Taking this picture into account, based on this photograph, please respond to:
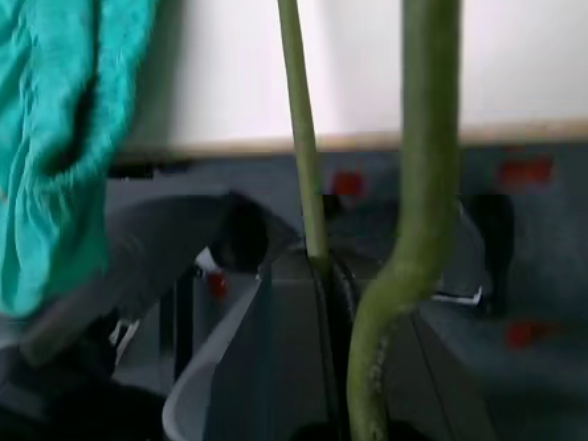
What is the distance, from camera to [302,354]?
0.215 feet

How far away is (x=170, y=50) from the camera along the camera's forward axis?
0.149 metres

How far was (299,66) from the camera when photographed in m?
0.107

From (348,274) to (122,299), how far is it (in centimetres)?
42.7

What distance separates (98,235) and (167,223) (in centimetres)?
38.1

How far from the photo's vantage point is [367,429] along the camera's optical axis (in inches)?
2.42

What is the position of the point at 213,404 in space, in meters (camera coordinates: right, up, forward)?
(-0.010, -0.023, 0.064)

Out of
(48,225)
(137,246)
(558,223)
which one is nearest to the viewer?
(48,225)

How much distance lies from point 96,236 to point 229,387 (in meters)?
0.123

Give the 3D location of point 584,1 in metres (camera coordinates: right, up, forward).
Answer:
(0.056, 0.043, 0.104)

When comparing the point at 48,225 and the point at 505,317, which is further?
the point at 505,317

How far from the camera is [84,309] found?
428 millimetres

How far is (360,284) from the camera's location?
3.05 inches

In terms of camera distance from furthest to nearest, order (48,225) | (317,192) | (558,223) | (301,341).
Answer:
(558,223), (48,225), (317,192), (301,341)

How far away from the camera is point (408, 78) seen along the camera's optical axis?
0.051 meters

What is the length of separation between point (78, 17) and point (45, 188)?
1.92 inches

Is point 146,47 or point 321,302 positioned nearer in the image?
point 321,302

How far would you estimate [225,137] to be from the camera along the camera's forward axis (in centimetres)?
14.4

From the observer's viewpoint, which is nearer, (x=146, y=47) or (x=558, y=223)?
(x=146, y=47)

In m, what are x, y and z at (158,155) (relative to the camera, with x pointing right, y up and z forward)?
(-0.041, 0.019, 0.155)

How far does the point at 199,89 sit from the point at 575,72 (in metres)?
0.092

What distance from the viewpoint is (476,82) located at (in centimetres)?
11.4
